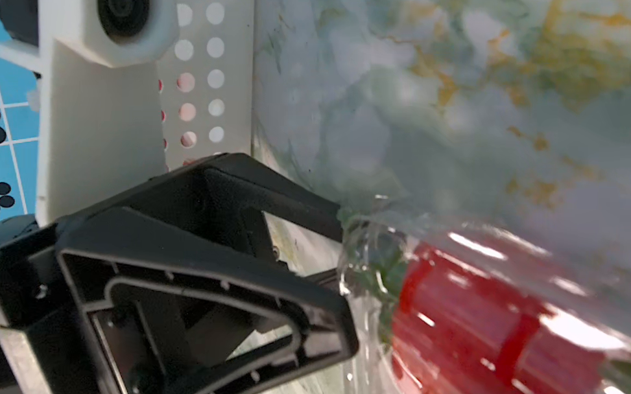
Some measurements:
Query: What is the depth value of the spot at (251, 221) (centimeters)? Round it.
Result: 17 cm
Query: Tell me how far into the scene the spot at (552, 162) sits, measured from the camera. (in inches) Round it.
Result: 4 in
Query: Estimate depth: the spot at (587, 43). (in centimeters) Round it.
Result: 9 cm
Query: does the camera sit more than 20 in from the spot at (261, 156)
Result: nope
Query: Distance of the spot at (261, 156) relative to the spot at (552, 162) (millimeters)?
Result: 160 mm
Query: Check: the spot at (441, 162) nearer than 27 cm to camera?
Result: yep
